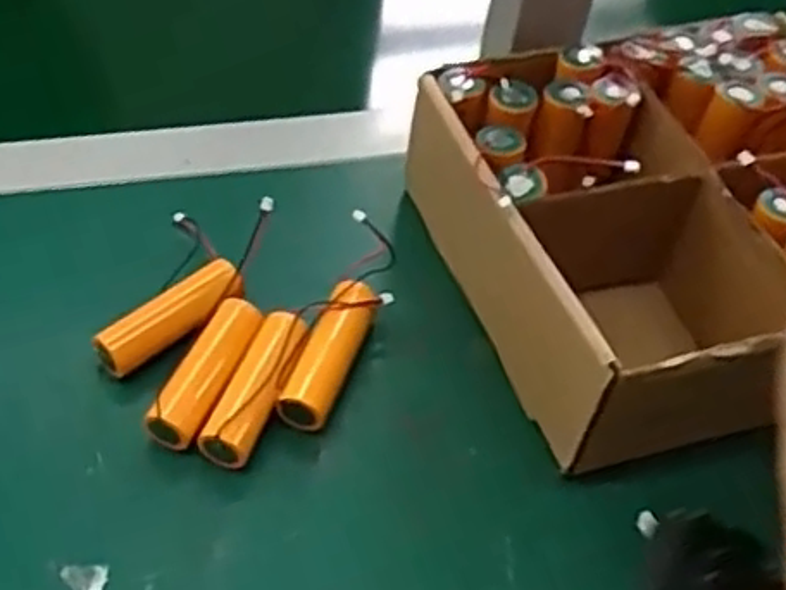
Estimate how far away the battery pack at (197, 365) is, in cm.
42.5
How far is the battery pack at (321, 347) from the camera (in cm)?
42.9
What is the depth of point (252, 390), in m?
0.406
